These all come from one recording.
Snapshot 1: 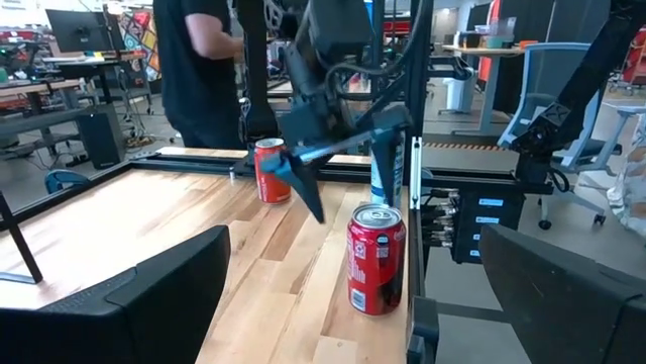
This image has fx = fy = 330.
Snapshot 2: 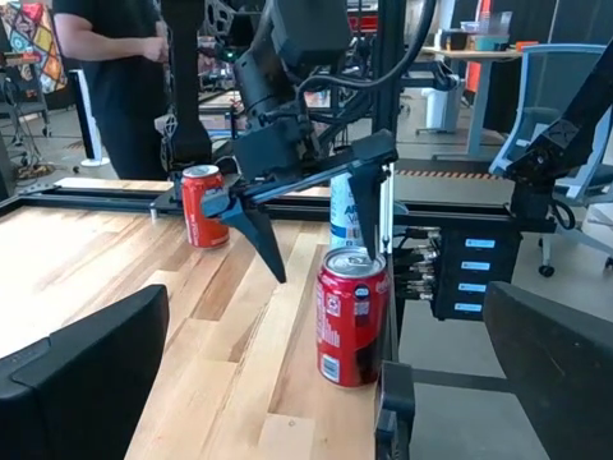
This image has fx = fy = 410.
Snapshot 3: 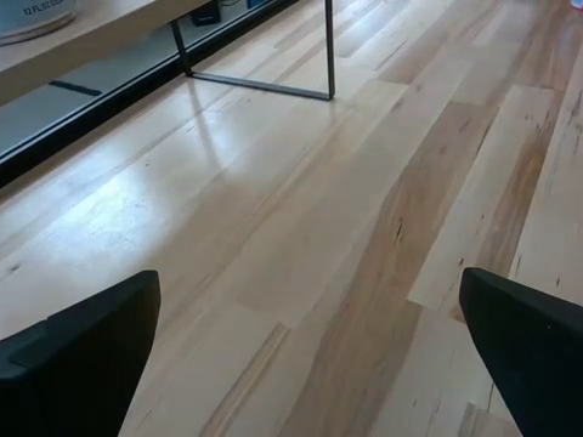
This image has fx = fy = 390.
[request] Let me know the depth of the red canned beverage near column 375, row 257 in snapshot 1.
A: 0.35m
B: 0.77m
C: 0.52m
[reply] A
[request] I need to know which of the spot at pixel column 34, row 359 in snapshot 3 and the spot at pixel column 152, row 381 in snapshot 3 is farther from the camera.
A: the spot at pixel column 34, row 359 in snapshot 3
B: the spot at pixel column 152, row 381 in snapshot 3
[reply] B
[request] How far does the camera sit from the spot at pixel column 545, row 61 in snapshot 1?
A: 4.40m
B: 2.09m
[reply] B
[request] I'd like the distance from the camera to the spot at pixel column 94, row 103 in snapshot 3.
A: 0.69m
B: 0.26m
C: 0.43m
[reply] C
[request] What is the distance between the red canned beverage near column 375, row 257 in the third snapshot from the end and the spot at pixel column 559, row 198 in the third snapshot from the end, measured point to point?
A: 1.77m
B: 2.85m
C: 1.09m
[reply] B
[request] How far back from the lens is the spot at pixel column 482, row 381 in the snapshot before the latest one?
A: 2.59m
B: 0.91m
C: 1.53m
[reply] C
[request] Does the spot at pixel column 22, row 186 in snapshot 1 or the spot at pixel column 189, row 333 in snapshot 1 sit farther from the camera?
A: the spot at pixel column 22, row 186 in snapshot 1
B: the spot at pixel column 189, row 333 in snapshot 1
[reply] A
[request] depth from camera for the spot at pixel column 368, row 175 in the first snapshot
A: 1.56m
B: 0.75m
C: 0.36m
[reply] B
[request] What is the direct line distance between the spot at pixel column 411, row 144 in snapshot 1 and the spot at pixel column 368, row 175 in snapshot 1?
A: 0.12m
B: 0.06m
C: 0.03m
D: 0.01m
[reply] A
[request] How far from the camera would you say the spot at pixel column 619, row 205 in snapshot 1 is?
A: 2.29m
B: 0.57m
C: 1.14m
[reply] A
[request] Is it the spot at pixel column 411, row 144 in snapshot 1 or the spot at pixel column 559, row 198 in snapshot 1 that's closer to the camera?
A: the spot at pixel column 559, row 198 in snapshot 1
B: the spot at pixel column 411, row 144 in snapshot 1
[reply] B
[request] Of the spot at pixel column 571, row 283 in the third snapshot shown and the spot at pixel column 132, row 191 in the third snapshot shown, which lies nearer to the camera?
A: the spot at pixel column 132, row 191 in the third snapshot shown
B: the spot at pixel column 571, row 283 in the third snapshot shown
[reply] B
